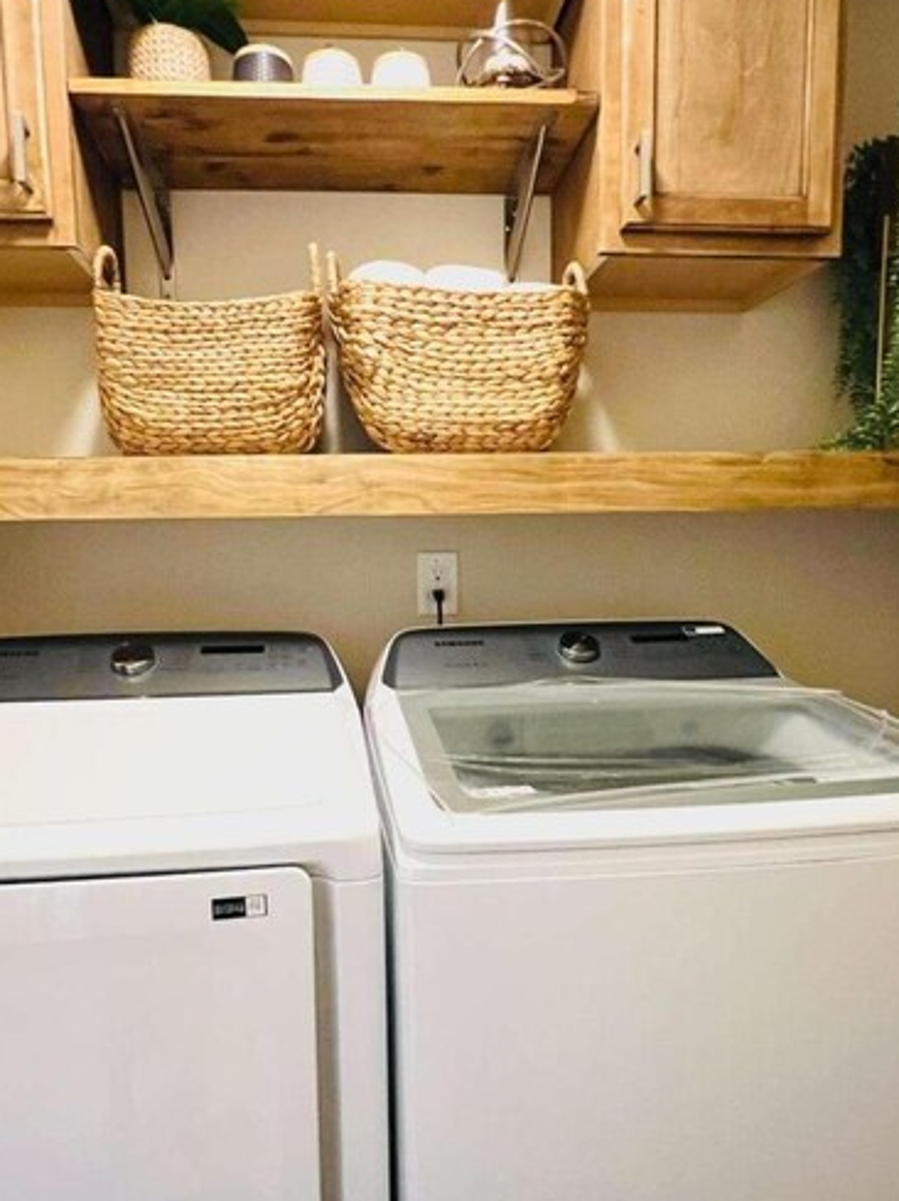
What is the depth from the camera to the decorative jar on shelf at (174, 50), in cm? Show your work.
Edge pixels: (125, 55), (211, 55)
Physical span across the line of sight ≈ 13.1 cm
Span in the image = 211 - 125 = 86 px
Focal length ≈ 900 px
Distance from the camera = focal length * physical span / span in the image = 900 * 13.1 / 86 = 137.1 cm
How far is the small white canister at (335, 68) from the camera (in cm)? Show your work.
Edge pixels: (300, 70), (362, 70)
Physical span across the line of sight ≈ 9.5 cm
Span in the image = 362 - 300 = 62 px
Distance from the camera = focal length * physical span / span in the image = 900 * 9.5 / 62 = 137.9 cm
